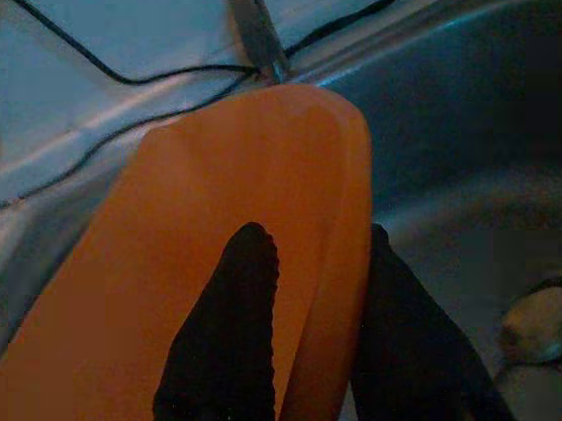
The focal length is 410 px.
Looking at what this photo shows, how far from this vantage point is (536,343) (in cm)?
29.6

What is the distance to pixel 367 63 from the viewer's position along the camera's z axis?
340 millimetres

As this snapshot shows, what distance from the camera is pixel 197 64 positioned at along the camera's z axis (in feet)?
1.283

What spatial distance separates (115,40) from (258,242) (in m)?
0.351

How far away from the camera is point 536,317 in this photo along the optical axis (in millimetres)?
308

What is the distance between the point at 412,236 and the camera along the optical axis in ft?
1.301

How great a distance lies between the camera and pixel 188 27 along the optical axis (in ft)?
1.229

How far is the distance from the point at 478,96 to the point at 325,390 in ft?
1.153

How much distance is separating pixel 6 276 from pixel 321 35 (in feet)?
1.146

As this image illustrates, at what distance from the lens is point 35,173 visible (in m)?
0.412

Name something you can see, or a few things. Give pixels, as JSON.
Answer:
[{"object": "orange plate", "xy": [195, 275]}]

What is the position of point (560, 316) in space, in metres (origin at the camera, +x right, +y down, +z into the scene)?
(0.206, 0.079, 0.305)

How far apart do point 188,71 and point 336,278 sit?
36.0 centimetres

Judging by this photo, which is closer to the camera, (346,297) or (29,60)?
(346,297)

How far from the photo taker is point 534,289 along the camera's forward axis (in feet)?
1.084

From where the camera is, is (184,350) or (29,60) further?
(29,60)

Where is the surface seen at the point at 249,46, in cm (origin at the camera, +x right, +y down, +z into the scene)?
(-2.6, -13.2, 32.9)

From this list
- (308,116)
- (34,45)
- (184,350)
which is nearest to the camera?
(184,350)
